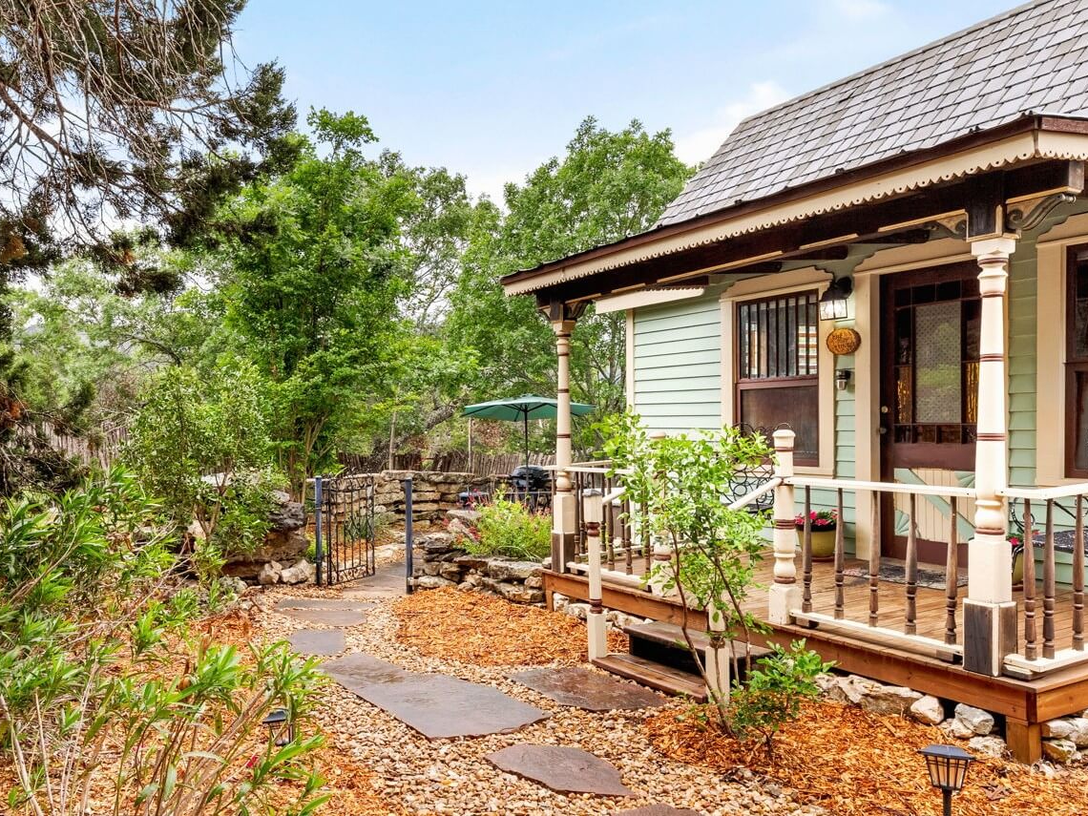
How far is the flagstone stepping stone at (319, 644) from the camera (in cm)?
564.1
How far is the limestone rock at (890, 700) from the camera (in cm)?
385.5
